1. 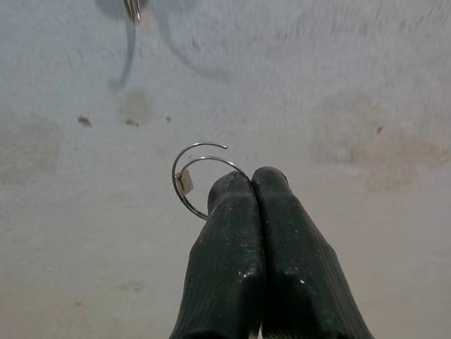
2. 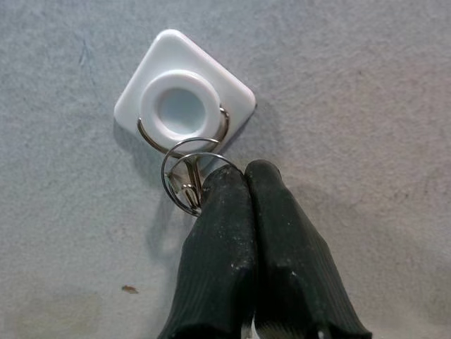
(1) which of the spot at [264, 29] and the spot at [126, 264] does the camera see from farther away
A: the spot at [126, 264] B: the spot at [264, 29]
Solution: A: the spot at [126, 264]
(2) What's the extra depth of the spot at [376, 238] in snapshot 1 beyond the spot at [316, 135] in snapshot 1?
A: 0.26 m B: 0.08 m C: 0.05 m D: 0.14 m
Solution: C: 0.05 m
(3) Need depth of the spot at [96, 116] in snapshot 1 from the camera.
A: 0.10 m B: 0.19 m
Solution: B: 0.19 m
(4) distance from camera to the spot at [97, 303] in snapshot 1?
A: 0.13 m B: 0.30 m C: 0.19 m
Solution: B: 0.30 m
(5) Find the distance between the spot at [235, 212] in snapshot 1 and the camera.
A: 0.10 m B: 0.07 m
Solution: B: 0.07 m
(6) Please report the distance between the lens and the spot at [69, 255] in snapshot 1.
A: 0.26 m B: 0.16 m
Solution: A: 0.26 m
